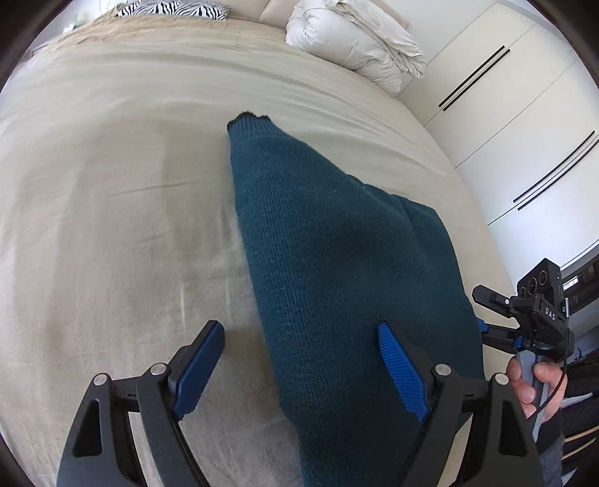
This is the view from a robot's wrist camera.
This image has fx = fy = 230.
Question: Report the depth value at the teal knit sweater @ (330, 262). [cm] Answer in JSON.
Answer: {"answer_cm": 12.6}

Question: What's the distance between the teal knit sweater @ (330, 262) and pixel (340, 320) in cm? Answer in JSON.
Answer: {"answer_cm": 3.2}

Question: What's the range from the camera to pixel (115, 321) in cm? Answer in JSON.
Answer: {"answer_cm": 9.1}

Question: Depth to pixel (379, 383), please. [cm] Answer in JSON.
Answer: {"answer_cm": 11.0}

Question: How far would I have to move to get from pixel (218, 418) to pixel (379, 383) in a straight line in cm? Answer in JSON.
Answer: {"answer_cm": 9.0}

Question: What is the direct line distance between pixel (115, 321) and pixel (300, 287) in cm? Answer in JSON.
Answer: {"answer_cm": 10.3}

